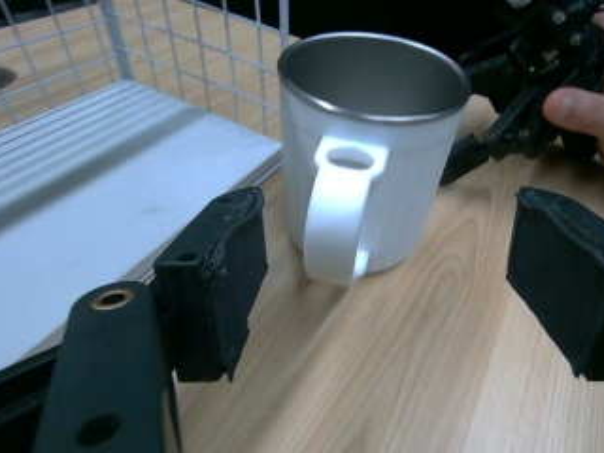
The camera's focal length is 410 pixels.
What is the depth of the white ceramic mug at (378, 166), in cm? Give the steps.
True size ≈ 12.4 cm
Edges: (371, 34), (384, 268)
Size in the image = √((384 − 371)² + (268 − 34)²) = 234 px
Depth = focal length × true size ÷ size in the image = 410 × 12.4 ÷ 234 = 21.7 cm
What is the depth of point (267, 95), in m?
0.360
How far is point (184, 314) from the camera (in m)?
0.076
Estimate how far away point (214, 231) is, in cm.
8.4
